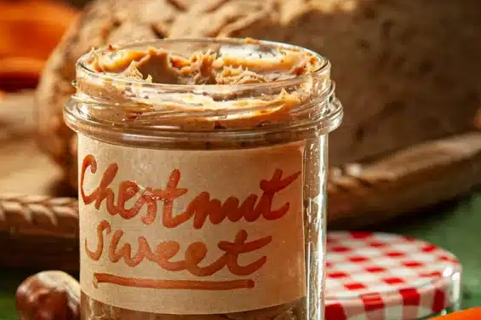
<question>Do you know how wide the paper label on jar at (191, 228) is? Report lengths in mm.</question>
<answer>about 65 mm</answer>
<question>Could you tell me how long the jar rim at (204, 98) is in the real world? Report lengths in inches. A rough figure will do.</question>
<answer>about 3 in</answer>
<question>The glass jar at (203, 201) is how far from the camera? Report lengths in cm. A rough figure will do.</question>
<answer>about 51 cm</answer>
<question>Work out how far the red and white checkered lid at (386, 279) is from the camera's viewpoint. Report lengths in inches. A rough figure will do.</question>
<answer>about 25 in</answer>
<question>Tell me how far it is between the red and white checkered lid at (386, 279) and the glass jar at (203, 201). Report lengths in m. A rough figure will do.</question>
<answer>about 0.13 m</answer>
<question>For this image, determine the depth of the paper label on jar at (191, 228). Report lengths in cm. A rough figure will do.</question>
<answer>about 51 cm</answer>
